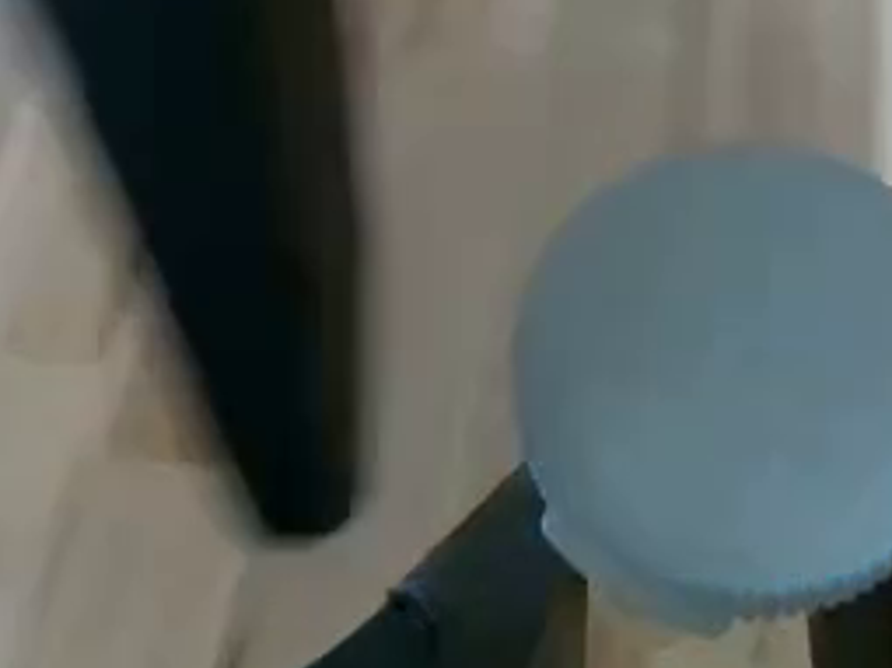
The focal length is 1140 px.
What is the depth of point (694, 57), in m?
0.293
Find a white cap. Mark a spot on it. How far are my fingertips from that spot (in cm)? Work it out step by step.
Where the fingertips would meet: at (715, 516), depth ≈ 11.0 cm
White cap: at (753, 327), depth ≈ 6.7 cm
Forward = object depth − fingertip depth = 6.7 − 11.0 = -4.3 cm
Right of the fingertips ≈ -0.2 cm
Down from the fingertips ≈ -1.9 cm
Total distance = √(forward² + right² + down²) = √((-4.3)² + (-0.2)² + (-1.9)²) = 4.7 cm
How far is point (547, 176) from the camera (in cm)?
27.9
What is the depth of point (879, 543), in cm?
6.3
